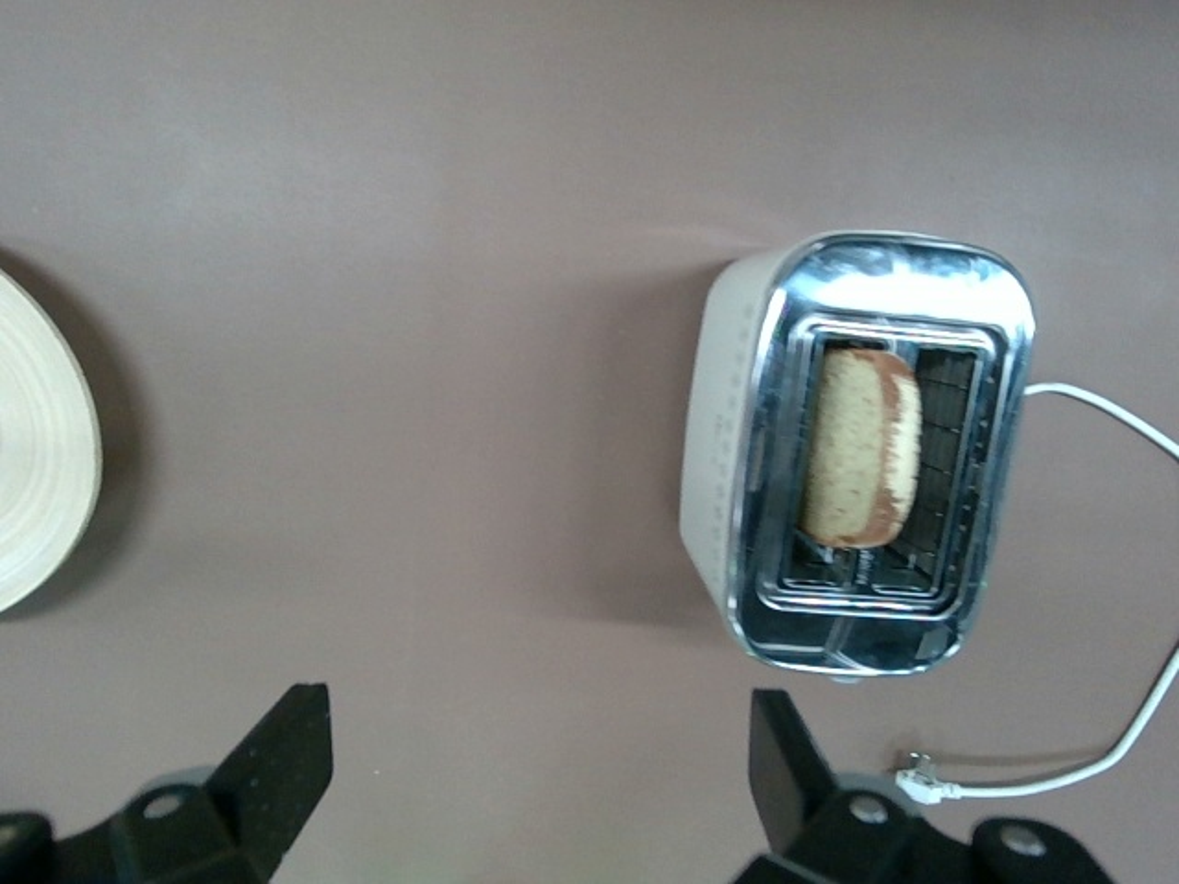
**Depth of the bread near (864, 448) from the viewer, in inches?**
14.0 in.

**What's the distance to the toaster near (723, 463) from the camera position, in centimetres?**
41.6 cm.

